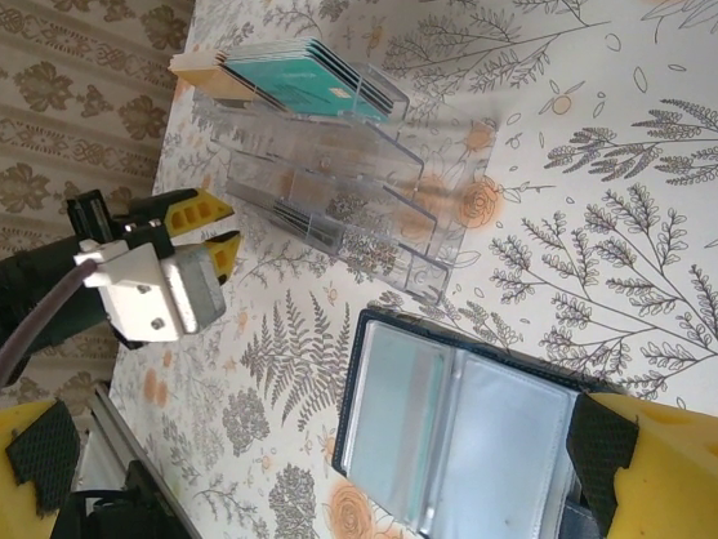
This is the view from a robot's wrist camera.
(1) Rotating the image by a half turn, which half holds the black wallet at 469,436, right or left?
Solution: left
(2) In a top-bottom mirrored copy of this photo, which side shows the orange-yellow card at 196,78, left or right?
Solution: left
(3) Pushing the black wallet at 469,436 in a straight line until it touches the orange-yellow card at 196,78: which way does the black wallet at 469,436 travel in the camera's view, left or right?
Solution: left
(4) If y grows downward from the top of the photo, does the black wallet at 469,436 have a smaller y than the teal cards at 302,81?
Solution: no
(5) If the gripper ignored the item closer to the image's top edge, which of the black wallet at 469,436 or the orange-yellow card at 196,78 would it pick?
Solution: the black wallet
